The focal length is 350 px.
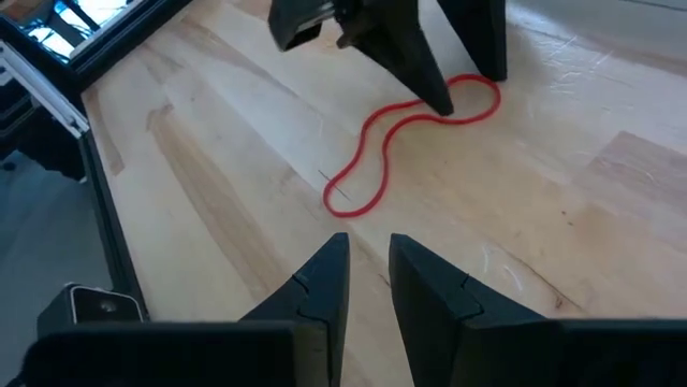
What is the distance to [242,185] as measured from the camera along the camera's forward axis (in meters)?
0.266

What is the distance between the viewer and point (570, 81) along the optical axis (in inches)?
8.03

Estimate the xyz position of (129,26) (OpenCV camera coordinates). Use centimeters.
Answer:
(-30.4, -23.7, 49.7)

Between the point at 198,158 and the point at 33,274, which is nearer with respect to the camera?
the point at 198,158

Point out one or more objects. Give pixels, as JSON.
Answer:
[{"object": "band", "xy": [471, 113]}]

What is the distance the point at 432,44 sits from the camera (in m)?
0.265

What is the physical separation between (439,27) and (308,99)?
0.117 m

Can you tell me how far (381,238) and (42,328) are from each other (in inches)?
7.56

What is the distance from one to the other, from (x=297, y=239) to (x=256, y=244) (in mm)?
31

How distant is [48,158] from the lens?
1.434ft

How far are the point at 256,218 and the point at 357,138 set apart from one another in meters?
0.090

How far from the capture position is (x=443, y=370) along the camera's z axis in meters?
0.068

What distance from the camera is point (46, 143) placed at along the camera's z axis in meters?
0.448

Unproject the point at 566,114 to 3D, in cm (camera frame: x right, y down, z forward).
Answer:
(12.6, -4.3, 19.4)

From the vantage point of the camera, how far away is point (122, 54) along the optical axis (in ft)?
1.632

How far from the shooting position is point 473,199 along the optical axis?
7.49 inches

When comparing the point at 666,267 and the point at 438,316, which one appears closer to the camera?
the point at 438,316

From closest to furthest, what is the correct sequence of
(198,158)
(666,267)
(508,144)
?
(666,267), (508,144), (198,158)
